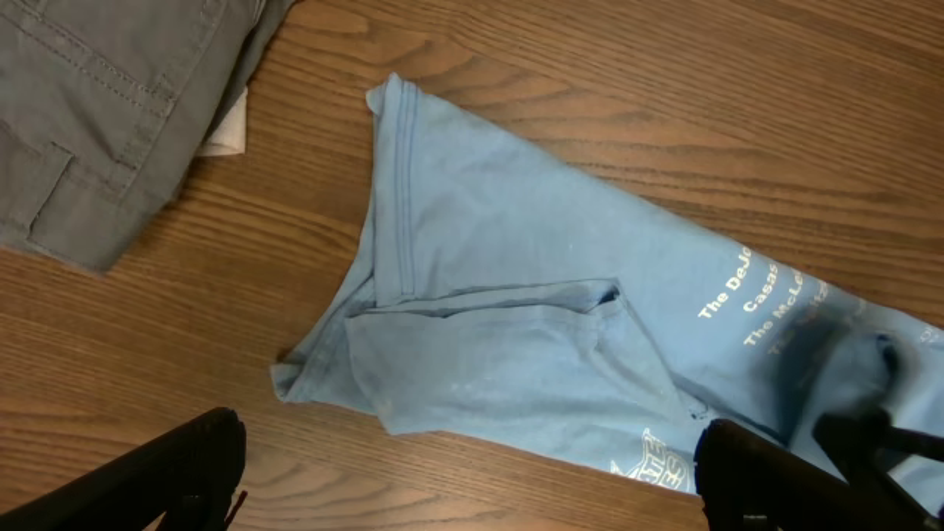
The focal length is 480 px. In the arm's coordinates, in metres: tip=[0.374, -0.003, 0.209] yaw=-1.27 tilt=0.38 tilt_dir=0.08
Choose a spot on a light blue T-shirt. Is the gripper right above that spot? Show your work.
Light blue T-shirt: at (552, 323)
Going straight down, the gripper lands at: (443, 292)
Offset right in the image: about 0.068 m
Offset up in the image: about -0.020 m
Image right, in the arm's axes = (cos(yaw), sin(yaw)) = (cos(-1.27), sin(-1.27)) = (0.296, -0.955)
Image up, in the arm's axes = (-sin(yaw), cos(yaw)) = (0.955, 0.296)
Move = offset right * image right + offset up * image up = 0.068 * (0.296, -0.955) + (-0.020) * (0.955, 0.296) = (0.001, -0.071) m
New position = tip + move = (0.374, -0.003) + (0.001, -0.071) = (0.375, -0.074) m
Distance to move = sqrt(0.001^2 + (-0.071)^2) = 0.071 m
Lined up (within 0.02 m)? 0.071 >= 0.02, so no
